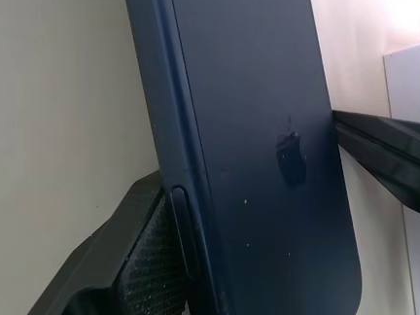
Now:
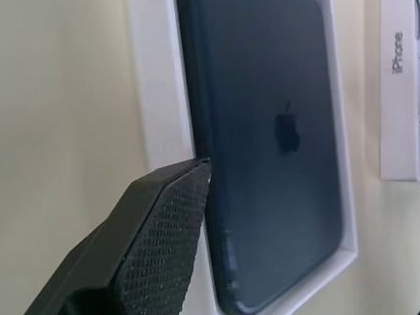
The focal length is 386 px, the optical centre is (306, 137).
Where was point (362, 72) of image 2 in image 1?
out of view
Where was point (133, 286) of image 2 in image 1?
on the gripper
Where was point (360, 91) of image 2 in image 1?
out of view
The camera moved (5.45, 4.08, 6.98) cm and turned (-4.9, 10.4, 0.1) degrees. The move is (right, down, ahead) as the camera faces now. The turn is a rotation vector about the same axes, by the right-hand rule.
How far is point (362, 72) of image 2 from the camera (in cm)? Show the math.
Match in image 1: out of view, so can't triangulate
Depth by eye: about 26.5 cm
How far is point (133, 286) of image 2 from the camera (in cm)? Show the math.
Match in image 1: it moves with the camera, so can't triangulate
Depth by eye: about 6.0 cm
